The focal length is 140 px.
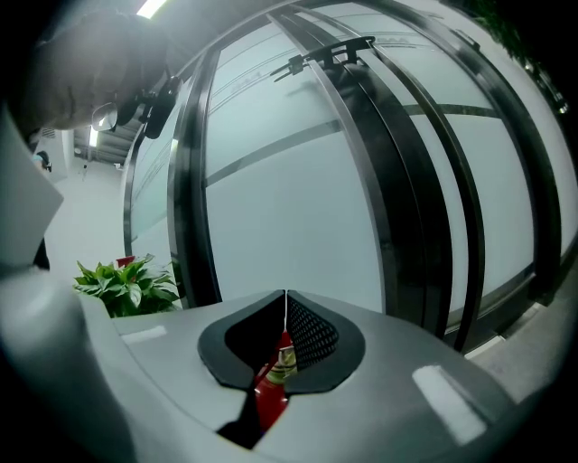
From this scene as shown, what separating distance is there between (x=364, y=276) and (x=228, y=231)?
467 millimetres

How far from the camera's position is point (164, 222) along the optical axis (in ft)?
1.975

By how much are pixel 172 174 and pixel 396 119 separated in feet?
2.922

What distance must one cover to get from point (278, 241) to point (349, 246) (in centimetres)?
20.2

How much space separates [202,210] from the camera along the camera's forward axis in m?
0.524

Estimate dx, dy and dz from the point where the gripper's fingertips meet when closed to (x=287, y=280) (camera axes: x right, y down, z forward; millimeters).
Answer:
(1, 107, 294)

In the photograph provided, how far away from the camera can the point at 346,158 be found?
0.331 m

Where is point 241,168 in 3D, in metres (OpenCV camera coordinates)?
(-0.177, -0.220, 0.464)

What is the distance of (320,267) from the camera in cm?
36.4

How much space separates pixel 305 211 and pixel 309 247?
4.01 inches

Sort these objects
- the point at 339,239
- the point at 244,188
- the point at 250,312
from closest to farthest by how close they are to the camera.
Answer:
1. the point at 250,312
2. the point at 339,239
3. the point at 244,188

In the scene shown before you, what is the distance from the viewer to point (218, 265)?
510 millimetres

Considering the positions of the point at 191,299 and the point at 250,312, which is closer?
the point at 250,312

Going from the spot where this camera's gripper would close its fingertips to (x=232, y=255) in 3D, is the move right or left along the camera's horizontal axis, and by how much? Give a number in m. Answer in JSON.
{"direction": "left", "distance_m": 0.205}

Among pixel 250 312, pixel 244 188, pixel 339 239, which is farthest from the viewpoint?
pixel 244 188

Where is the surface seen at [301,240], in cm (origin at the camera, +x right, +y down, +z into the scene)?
(3.3, 3.6, 38.4)

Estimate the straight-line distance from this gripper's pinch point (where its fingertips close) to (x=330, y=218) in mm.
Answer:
283

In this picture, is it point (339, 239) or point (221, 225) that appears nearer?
point (339, 239)

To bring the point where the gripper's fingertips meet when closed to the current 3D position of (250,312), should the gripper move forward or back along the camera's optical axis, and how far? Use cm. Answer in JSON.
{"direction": "back", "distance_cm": 3.4}

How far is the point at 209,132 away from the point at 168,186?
0.345m

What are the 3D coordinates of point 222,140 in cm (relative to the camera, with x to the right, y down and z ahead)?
(-29.6, -38.8, 50.7)

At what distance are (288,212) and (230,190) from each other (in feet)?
0.831

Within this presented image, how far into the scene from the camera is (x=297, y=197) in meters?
0.387

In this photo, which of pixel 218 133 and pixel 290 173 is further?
pixel 218 133

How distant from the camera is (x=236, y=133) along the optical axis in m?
0.478

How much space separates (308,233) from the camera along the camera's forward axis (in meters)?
0.376

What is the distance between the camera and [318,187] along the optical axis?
0.364 m
